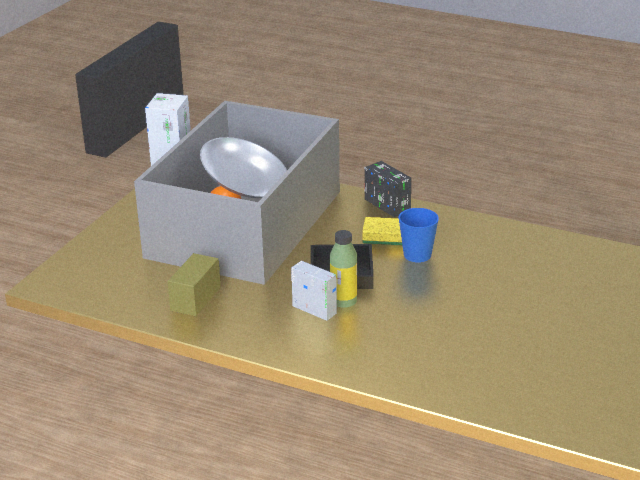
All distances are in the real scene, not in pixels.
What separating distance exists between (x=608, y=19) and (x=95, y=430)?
3.038m

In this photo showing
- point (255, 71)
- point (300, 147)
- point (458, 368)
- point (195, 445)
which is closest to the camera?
point (458, 368)

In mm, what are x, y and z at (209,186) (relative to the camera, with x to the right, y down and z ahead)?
(-232, -112, 2550)

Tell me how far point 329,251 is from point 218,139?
1.088 feet

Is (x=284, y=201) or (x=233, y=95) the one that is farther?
(x=233, y=95)

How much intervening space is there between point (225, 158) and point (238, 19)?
302.9cm

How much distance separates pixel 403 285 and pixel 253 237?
0.293 metres

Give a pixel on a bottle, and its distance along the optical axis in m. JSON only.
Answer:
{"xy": [344, 269], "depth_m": 2.154}

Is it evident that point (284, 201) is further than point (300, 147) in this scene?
No

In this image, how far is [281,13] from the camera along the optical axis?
5406 mm

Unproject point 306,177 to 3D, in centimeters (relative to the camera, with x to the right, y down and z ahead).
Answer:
(-2.6, -12.2, 236.5)

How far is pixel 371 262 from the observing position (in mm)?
2273

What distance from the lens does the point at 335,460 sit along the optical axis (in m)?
2.881

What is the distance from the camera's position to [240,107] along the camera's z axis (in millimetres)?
2544

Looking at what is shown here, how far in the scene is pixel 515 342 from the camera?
2.096 meters

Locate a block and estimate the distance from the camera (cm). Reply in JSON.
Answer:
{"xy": [194, 284], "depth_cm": 215.0}

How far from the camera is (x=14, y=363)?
3.231 meters

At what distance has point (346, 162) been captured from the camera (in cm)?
417.8

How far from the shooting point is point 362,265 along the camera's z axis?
90.97 inches
